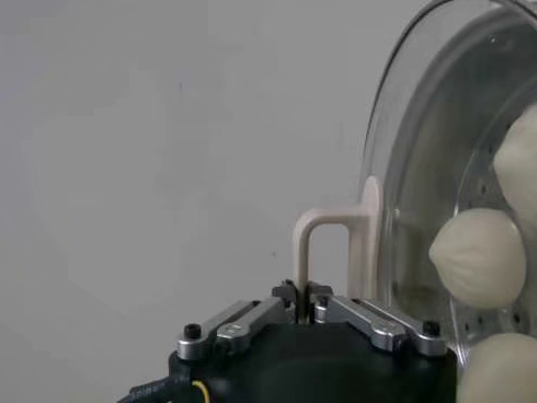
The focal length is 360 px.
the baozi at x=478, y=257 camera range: 25.0 centimetres
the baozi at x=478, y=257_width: 6.2 centimetres
